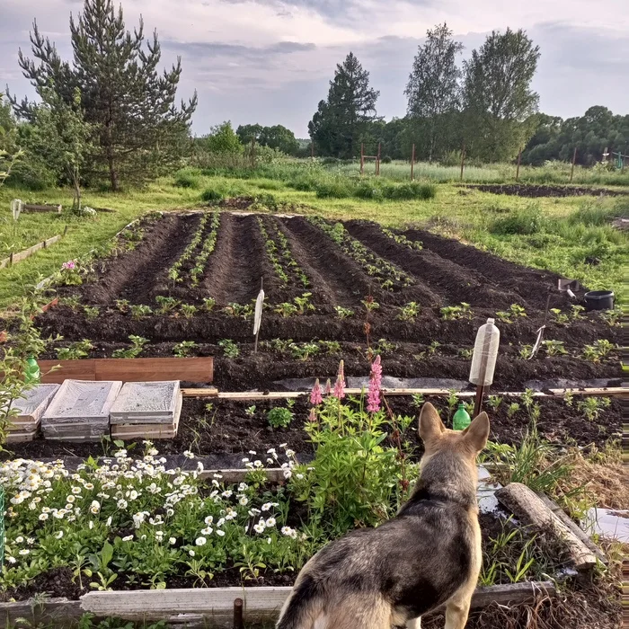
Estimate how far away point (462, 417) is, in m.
3.93
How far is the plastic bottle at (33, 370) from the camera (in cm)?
426.6
